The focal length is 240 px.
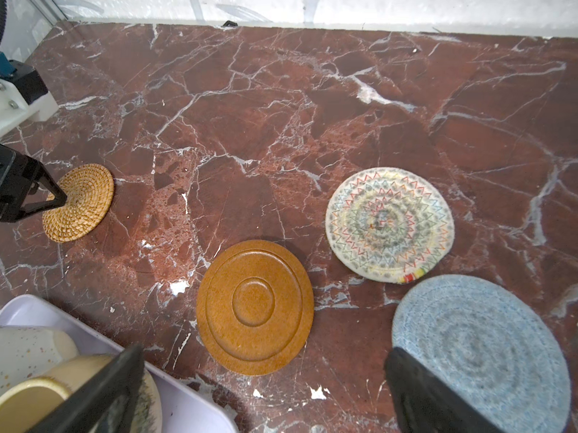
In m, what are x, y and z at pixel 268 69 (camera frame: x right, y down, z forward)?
(-0.031, -0.190, 0.338)

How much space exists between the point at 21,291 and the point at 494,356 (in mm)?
476

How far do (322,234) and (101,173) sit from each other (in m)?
0.30

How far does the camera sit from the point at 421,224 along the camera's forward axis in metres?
0.23

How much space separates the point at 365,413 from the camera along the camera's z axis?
0.627ft

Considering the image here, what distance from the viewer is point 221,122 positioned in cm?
31.3

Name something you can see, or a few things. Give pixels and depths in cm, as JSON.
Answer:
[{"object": "grey-blue coaster", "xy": [478, 352], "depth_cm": 19.5}, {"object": "brown wooden coaster", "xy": [254, 307], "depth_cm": 22.1}, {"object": "cream woven coaster", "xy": [390, 225], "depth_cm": 23.6}]

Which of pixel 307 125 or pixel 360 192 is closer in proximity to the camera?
pixel 360 192

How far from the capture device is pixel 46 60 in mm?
431

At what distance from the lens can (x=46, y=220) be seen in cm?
28.3

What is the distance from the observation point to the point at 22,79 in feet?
0.70

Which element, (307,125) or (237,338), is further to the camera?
(307,125)

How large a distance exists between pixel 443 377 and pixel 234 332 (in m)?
0.16

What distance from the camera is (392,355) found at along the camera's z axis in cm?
9.5

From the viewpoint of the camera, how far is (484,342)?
197 millimetres

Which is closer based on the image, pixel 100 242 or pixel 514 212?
pixel 514 212

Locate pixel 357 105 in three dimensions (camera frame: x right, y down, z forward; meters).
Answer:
(0.078, -0.120, 0.297)

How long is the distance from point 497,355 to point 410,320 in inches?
2.24
